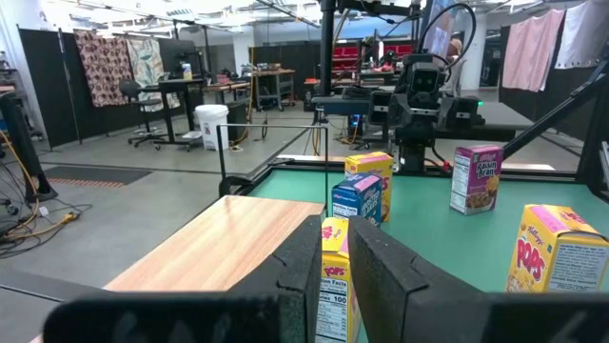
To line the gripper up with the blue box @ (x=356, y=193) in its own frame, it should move 50 mm to the right and 98 mm down.
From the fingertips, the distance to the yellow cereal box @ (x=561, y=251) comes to 275 mm.
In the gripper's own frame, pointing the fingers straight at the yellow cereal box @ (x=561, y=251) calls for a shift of 216 mm to the right and 101 mm down.
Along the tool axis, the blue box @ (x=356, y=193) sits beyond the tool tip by 256 mm.
